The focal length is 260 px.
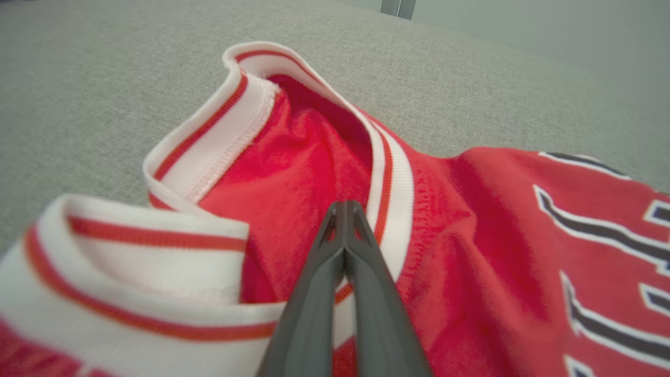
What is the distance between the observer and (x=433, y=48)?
0.23m

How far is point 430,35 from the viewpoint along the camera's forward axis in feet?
0.81

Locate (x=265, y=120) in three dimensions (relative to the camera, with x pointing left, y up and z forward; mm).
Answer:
(35, 34, 133)

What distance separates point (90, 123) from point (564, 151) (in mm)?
285

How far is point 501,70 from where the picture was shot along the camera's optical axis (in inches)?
8.46

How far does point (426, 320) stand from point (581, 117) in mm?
203

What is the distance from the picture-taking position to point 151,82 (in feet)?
0.55

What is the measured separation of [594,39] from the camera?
1.434 ft

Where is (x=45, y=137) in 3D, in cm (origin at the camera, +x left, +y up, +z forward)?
(16.0, 2.7, 13.5)

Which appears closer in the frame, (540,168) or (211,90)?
(540,168)

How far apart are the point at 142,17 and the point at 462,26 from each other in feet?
1.80

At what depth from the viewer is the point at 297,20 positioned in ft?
0.78

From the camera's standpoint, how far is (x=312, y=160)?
0.422ft

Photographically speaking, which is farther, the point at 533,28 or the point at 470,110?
the point at 533,28

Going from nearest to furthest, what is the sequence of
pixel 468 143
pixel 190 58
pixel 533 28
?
pixel 468 143
pixel 190 58
pixel 533 28

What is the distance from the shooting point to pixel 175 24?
0.22m
